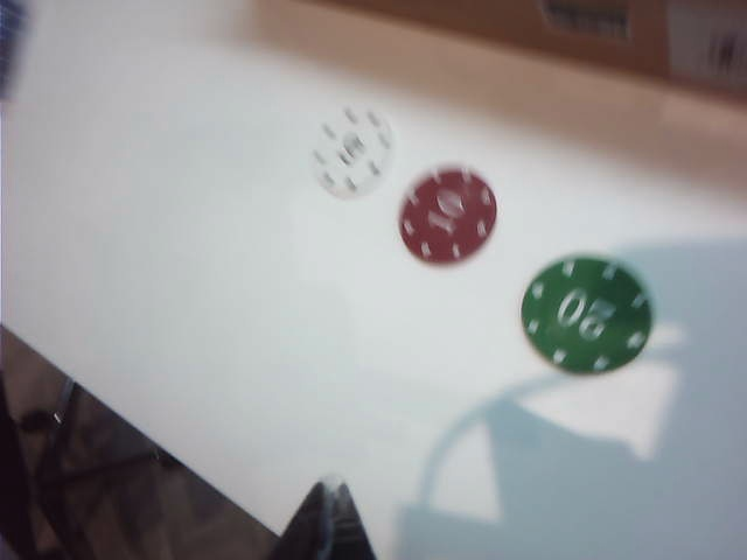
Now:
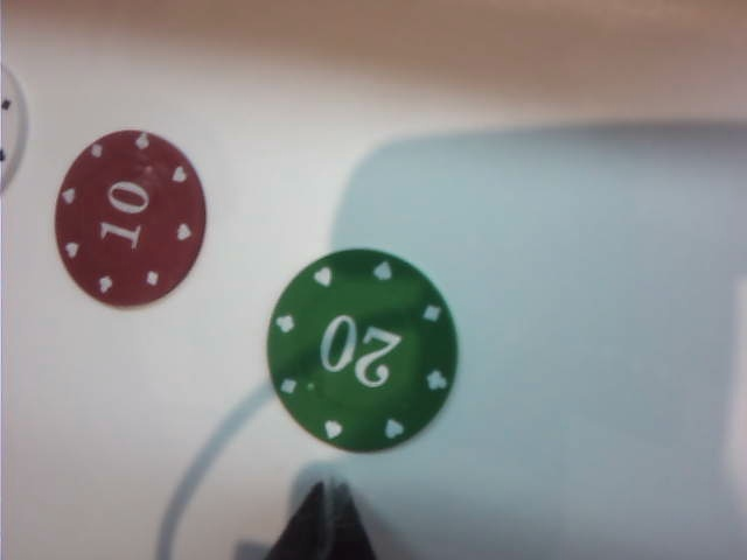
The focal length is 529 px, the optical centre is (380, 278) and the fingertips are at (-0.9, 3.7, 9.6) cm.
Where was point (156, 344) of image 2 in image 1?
[448, 289]
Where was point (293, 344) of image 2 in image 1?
[540, 305]
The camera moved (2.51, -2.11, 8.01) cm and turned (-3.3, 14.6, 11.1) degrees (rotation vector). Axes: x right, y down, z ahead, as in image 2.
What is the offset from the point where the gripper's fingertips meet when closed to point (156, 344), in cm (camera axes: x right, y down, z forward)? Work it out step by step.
Same point in image 1: (448, 289)
Lens distortion: small
With the camera's turn undone = (448, 289) rotated by (3.3, -14.6, -11.1) degrees = (311, 258)
Disparity in x = 311 - 156 = 155 px
Pixels from centre = 311 - 380 = -69 px
Depth = (focal length * move right - pixels from centre * move ahead) / disparity = (529 * 2.51 - (-69) * 8.01) / 155 = (1327.79 - (-552.69)) / 155 = 1880.48 / 155 = 12.1 cm
Right of the camera = (x - centre x) * depth / focal length = (156 - 380) * 12.1 / 529 = -5.1 cm
Down from the camera = (y - centre y) * depth / focal length = (344 - 278) * 12.1 / 529 = 1.5 cm
From the fingertips = (right, down, depth) - fingertips = (-5.1, 1.5, 12.1) - (-0.9, 3.7, 9.6) = (-4.2, -2.2, 2.5) cm
If I closed now, would that point be between the fingertips? no
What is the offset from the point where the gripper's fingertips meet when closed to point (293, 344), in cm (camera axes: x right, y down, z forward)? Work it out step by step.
Same point in image 1: (540, 305)
Lens distortion: small
With the camera's turn undone = (540, 305) rotated by (3.3, -14.6, -11.1) degrees = (401, 257)
Disparity in x = 401 - 293 = 108 px
Pixels from centre = 401 - 380 = 21 px
Depth = (focal length * move right - pixels from centre * move ahead) / disparity = (529 * 2.51 - 21 * 8.01) / 108 = (1327.79 - 168.21) / 108 = 1159.58 / 108 = 10.7 cm
Right of the camera = (x - centre x) * depth / focal length = (293 - 380) * 10.7 / 529 = -1.8 cm
Down from the camera = (y - centre y) * depth / focal length = (344 - 278) * 10.7 / 529 = 1.3 cm
From the fingertips = (right, down, depth) - fingertips = (-1.8, 1.3, 10.7) - (-0.9, 3.7, 9.6) = (-0.9, -2.4, 1.1) cm
If I closed now, would that point be between the fingertips? no
